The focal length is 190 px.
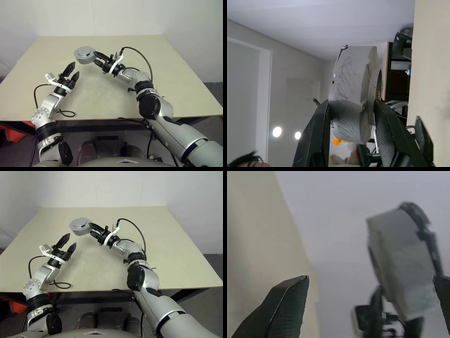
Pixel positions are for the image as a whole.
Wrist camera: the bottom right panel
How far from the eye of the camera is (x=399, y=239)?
12.0cm

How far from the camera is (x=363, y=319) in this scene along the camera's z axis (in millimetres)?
203

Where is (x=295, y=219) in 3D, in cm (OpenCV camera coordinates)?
(-13.3, -11.0, 60.1)

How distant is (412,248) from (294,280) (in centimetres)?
7.6

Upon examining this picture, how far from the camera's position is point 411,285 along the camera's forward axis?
0.382ft

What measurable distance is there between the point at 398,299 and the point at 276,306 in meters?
0.088

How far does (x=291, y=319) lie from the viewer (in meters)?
0.077

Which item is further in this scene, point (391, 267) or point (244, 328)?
point (391, 267)

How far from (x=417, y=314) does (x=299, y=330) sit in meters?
0.083

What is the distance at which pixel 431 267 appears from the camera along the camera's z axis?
0.114 meters

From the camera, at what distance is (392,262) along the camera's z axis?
0.118 metres

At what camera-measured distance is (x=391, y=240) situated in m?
0.121

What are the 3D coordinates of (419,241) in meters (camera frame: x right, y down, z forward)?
(0.052, -0.008, 0.117)

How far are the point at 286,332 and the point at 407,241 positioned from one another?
8.9 cm

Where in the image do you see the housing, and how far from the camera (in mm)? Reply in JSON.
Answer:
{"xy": [400, 259], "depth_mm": 117}

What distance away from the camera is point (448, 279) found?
0.086 m

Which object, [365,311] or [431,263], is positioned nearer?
[431,263]

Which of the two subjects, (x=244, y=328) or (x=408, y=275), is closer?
(x=244, y=328)
